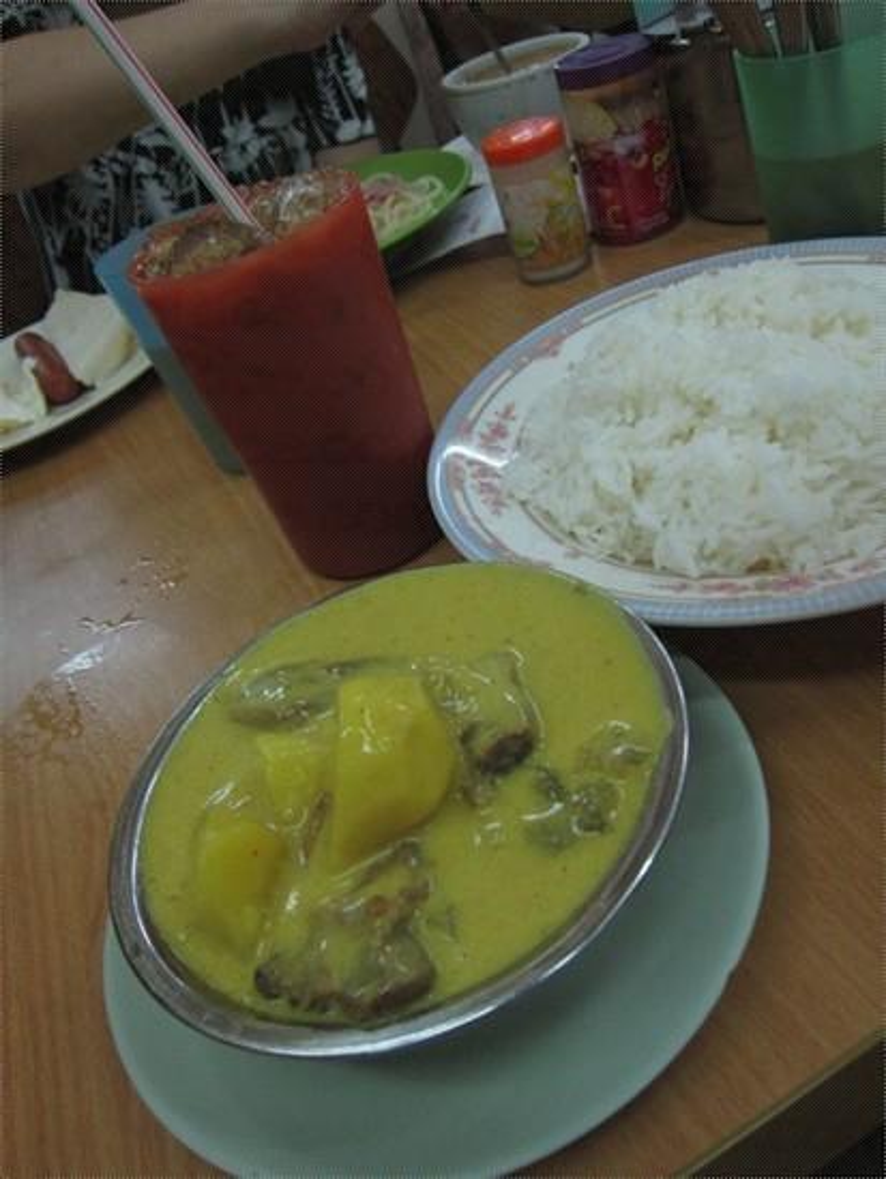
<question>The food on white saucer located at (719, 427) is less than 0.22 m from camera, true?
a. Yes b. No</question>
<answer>b</answer>
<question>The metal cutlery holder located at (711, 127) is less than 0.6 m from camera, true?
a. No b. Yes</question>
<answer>a</answer>
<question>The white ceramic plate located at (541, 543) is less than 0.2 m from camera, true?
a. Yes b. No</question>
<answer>b</answer>
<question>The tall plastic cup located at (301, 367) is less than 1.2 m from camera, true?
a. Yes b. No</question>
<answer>a</answer>
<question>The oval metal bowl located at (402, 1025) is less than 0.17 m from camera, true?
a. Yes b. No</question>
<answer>b</answer>
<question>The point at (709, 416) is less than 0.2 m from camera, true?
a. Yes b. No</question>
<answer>b</answer>
